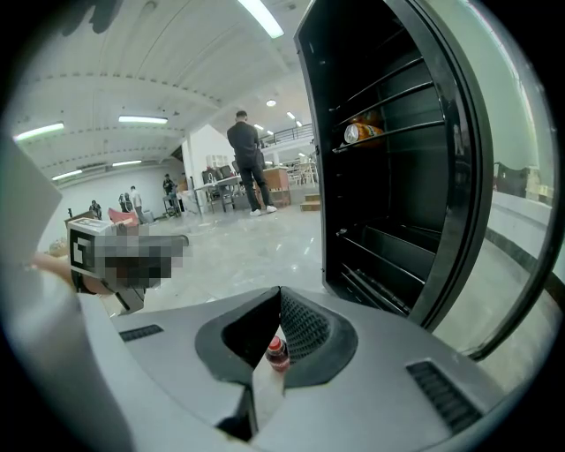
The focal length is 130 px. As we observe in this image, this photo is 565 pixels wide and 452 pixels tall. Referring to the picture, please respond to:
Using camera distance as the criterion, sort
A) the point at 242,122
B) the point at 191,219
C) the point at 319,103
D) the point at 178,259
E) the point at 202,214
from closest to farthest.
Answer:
1. the point at 319,103
2. the point at 178,259
3. the point at 242,122
4. the point at 191,219
5. the point at 202,214

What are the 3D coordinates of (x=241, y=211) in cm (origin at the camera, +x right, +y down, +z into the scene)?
(-90.1, -29.5, 292.6)

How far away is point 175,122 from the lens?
2806 mm

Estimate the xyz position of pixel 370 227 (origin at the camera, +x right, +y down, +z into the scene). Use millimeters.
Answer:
(323, 10, 434)

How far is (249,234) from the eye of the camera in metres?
1.40

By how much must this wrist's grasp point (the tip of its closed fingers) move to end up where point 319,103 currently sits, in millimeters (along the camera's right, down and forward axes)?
(124, -427, 215)

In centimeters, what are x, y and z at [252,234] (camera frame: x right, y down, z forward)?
(-31.0, 10.4, 138.4)

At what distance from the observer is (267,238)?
1.21 meters

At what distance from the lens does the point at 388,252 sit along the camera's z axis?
1.190 feet

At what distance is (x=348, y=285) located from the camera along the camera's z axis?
1.481 ft

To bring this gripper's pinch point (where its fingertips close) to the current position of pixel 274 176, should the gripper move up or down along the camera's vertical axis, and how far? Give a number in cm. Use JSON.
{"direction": "up", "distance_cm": 94.1}

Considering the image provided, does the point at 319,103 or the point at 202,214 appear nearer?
the point at 319,103

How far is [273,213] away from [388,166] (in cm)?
194.8

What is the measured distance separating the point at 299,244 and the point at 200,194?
165.82 inches

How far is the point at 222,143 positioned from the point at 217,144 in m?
0.36

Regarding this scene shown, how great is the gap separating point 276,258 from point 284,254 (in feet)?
0.21

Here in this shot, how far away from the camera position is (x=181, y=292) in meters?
0.59

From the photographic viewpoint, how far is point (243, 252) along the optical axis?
100.1 cm

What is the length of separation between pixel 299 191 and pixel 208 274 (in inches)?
93.47

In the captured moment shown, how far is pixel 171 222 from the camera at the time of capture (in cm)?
303.2

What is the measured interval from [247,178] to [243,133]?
691 mm

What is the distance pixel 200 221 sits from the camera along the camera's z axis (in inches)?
100.75

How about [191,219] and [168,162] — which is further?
[168,162]

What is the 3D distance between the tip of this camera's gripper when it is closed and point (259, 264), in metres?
0.75

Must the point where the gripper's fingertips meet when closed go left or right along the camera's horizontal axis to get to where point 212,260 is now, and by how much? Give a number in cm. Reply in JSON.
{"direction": "left", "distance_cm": 51.5}

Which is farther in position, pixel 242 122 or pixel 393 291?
pixel 242 122

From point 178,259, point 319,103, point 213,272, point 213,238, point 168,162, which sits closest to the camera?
point 319,103
